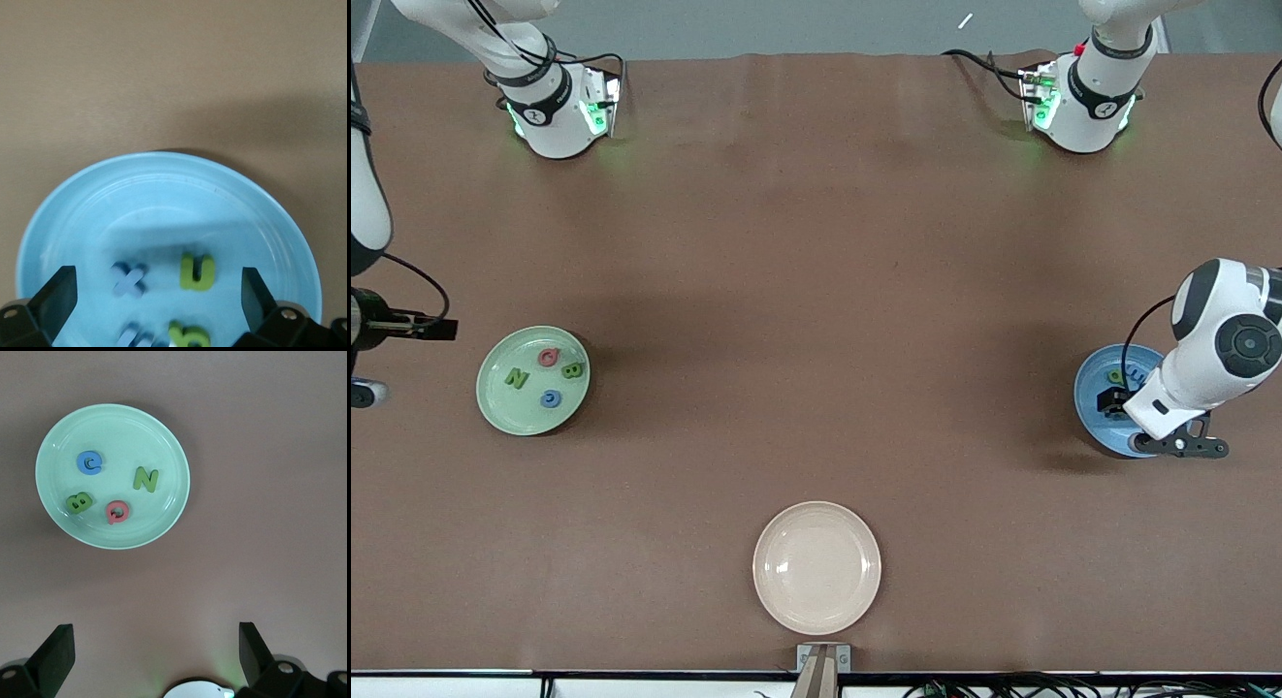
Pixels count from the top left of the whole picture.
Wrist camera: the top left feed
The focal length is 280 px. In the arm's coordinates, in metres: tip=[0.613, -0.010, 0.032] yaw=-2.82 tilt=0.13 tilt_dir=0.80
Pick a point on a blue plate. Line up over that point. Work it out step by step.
Blue plate: pixel (80, 209)
Where the gripper would land: (167, 257)
Offset right in the picture ≈ -0.060 m
Offset up in the picture ≈ 0.035 m
Picture right, in the arm's axes = (cos(yaw), sin(yaw)) = (cos(-2.82), sin(-2.82)) = (-0.949, -0.316)
Picture up, in the arm's axes = (-sin(yaw), cos(yaw)) = (0.316, -0.949)
Move = offset right · picture right + offset up · picture up = -0.060 · (-0.949, -0.316) + 0.035 · (0.316, -0.949) = (0.068, -0.014) m
Target = tip + move = (0.613, -0.010) + (0.068, -0.014) = (0.681, -0.024) m
Length of the move = √(0.068² + (-0.014)²) = 0.069 m
Lined up before moving (within 0.02 m)? 0.069 ≥ 0.02, so no
